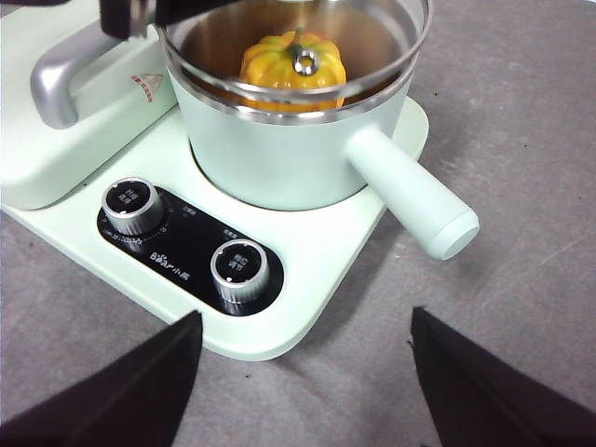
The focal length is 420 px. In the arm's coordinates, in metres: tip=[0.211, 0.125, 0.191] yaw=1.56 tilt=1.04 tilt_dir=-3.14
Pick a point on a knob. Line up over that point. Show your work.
Knob: pixel (131, 202)
Spot straight below the gripper: (311, 445)
Error right in the image ≈ -0.111 m
Error up in the image ≈ 0.120 m
Image right, in the arm's axes = (cos(yaw), sin(yaw)) = (cos(1.56), sin(1.56)) = (0.011, 1.000)
Image up, in the arm's axes = (-sin(yaw), cos(yaw)) = (-1.000, 0.011)
Move = error right × image right + error up × image up = -0.111 × (0.011, 1.000) + 0.120 × (-1.000, 0.011) = (-0.121, -0.110) m
Target = tip + move = (0.211, 0.125) + (-0.121, -0.110) = (0.090, 0.015) m
Length of the move = √((-0.121)² + (-0.110)²) = 0.164 m
Lined up before moving (within 0.02 m)? 0.164 ≥ 0.02, so no
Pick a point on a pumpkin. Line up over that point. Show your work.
Pumpkin: pixel (294, 60)
Spot straight below the gripper: (311, 445)
Error right in the image ≈ -0.010 m
Error up in the image ≈ 0.222 m
Image right, in the arm's axes = (cos(yaw), sin(yaw)) = (cos(1.56), sin(1.56)) = (0.011, 1.000)
Image up, in the arm's axes = (-sin(yaw), cos(yaw)) = (-1.000, 0.011)
Move = error right × image right + error up × image up = -0.010 × (0.011, 1.000) + 0.222 × (-1.000, 0.011) = (-0.222, -0.008) m
Target = tip + move = (0.211, 0.125) + (-0.222, -0.008) = (-0.011, 0.117) m
Length of the move = √((-0.222)² + (-0.008)²) = 0.222 m
Lined up before moving (within 0.02 m)? 0.222 ≥ 0.02, so no
